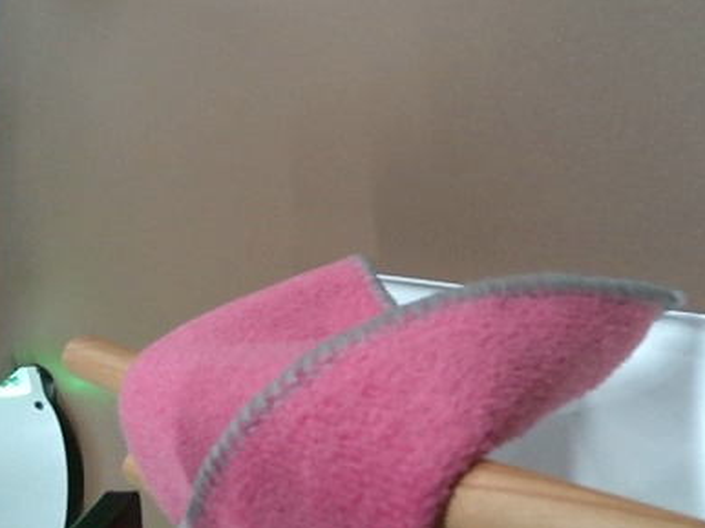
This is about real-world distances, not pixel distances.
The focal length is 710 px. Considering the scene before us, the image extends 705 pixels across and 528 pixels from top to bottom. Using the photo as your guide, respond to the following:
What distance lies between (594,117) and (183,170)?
28.5cm

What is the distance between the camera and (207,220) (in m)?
0.431

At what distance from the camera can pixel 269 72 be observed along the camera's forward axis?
0.395 m

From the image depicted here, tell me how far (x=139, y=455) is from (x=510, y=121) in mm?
180

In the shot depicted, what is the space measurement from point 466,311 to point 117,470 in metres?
0.411

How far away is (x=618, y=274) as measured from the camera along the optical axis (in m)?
0.234

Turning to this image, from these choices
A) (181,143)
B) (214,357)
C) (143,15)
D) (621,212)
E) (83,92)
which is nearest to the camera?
(214,357)

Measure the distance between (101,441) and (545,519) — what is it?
1.505 ft

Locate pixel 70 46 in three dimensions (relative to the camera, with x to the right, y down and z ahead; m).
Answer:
(-0.240, -0.185, 0.618)

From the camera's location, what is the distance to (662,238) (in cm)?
22.4

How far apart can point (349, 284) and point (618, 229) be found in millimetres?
96

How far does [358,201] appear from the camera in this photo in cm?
33.3

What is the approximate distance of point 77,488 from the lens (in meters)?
0.523

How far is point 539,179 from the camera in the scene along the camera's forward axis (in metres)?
0.261

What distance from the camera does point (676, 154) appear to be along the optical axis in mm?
223

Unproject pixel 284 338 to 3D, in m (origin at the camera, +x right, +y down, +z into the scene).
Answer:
(-0.018, 0.020, 0.190)

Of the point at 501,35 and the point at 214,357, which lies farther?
the point at 501,35

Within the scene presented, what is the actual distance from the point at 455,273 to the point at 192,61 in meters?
0.263

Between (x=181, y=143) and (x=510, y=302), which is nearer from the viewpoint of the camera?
(x=510, y=302)

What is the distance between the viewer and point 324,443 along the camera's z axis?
0.133 meters

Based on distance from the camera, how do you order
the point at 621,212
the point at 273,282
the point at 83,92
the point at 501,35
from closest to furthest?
the point at 621,212, the point at 501,35, the point at 273,282, the point at 83,92

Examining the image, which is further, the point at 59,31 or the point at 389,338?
the point at 59,31

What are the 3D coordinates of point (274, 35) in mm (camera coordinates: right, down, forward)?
(-42, -126, 395)
